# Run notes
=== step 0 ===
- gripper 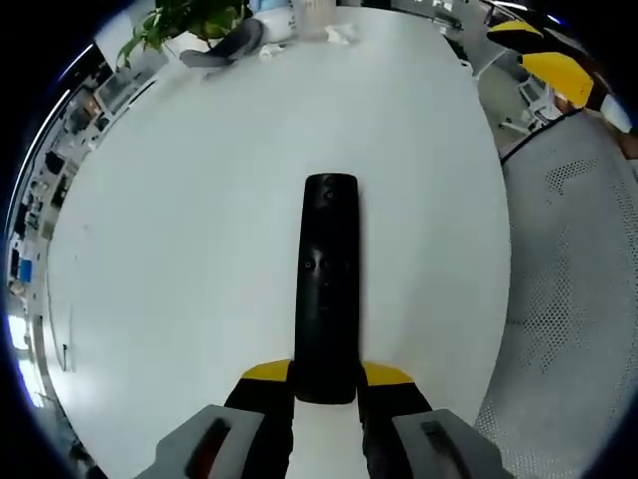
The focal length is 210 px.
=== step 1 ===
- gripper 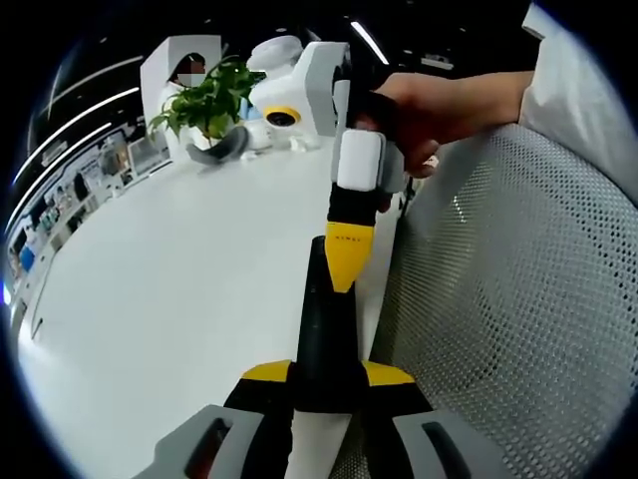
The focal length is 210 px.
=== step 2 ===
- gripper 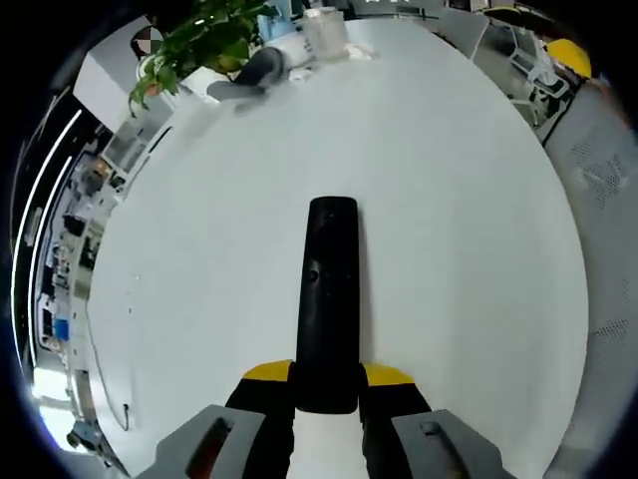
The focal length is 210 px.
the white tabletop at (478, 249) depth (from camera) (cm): 13
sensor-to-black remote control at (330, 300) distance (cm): 12
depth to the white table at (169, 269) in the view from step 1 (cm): 19
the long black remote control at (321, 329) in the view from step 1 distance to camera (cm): 12
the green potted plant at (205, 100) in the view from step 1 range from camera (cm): 36
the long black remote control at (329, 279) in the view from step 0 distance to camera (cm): 12
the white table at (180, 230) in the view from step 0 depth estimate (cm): 15
